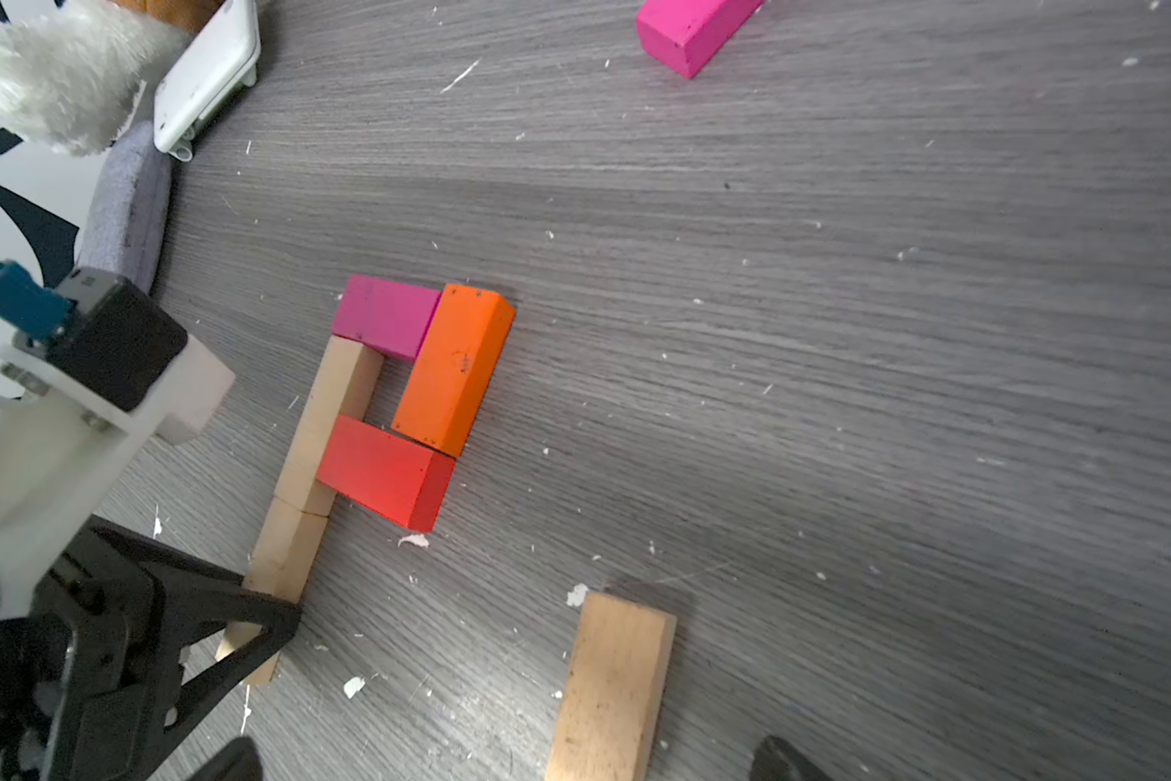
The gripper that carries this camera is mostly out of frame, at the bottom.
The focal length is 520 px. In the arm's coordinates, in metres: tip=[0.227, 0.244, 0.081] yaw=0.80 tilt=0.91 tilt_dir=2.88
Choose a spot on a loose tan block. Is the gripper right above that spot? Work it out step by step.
Loose tan block: pixel (602, 752)
Spot straight below the gripper: (624, 722)
Gap right in the picture ≈ -0.006 m
Gap up in the picture ≈ -0.008 m
Picture right, in the arm's axes = (cos(yaw), sin(yaw)) = (cos(0.80), sin(0.80)) = (0.697, 0.717)
Picture up, in the arm's axes = (-sin(yaw), cos(yaw)) = (-0.717, 0.697)
Move = gap right * picture right + gap up * picture up = -0.006 * (0.697, 0.717) + (-0.008) * (-0.717, 0.697) = (0.002, -0.010) m
Target = tip + move = (0.227, 0.244) + (0.002, -0.010) = (0.229, 0.234) m
Distance to move = sqrt(0.002^2 + (-0.010)^2) = 0.010 m
Lined up (within 0.02 m)? 0.010 < 0.02, so yes
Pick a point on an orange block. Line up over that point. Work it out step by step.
Orange block: pixel (452, 367)
Spot straight below the gripper: (624, 722)
Gap right in the picture ≈ -0.061 m
Gap up in the picture ≈ 0.112 m
Picture right, in the arm's axes = (cos(yaw), sin(yaw)) = (cos(0.80), sin(0.80)) = (0.697, 0.717)
Picture up, in the arm's axes = (-sin(yaw), cos(yaw)) = (-0.717, 0.697)
Move = gap right * picture right + gap up * picture up = -0.061 * (0.697, 0.717) + 0.112 * (-0.717, 0.697) = (-0.123, 0.034) m
Target = tip + move = (0.227, 0.244) + (-0.123, 0.034) = (0.104, 0.278) m
Distance to move = sqrt((-0.123)^2 + 0.034^2) = 0.128 m
Lined up before the move (within 0.02 m)? 0.128 >= 0.02, so no
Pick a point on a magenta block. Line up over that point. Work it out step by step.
Magenta block: pixel (386, 315)
Spot straight below the gripper: (624, 722)
Gap right in the picture ≈ -0.098 m
Gap up in the picture ≈ 0.144 m
Picture right, in the arm's axes = (cos(yaw), sin(yaw)) = (cos(0.80), sin(0.80)) = (0.697, 0.717)
Picture up, in the arm's axes = (-sin(yaw), cos(yaw)) = (-0.717, 0.697)
Move = gap right * picture right + gap up * picture up = -0.098 * (0.697, 0.717) + 0.144 * (-0.717, 0.697) = (-0.172, 0.030) m
Target = tip + move = (0.227, 0.244) + (-0.172, 0.030) = (0.055, 0.274) m
Distance to move = sqrt((-0.172)^2 + 0.030^2) = 0.175 m
Lined up before the move (within 0.02 m)? 0.175 >= 0.02, so no
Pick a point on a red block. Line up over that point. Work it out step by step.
Red block: pixel (386, 472)
Spot straight below the gripper: (624, 722)
Gap right in the picture ≈ -0.093 m
Gap up in the picture ≈ 0.078 m
Picture right, in the arm's axes = (cos(yaw), sin(yaw)) = (cos(0.80), sin(0.80)) = (0.697, 0.717)
Picture up, in the arm's axes = (-sin(yaw), cos(yaw)) = (-0.717, 0.697)
Move = gap right * picture right + gap up * picture up = -0.093 * (0.697, 0.717) + 0.078 * (-0.717, 0.697) = (-0.121, -0.012) m
Target = tip + move = (0.227, 0.244) + (-0.121, -0.012) = (0.106, 0.232) m
Distance to move = sqrt((-0.121)^2 + (-0.012)^2) = 0.122 m
Lined up before the move (within 0.02 m)? 0.122 >= 0.02, so no
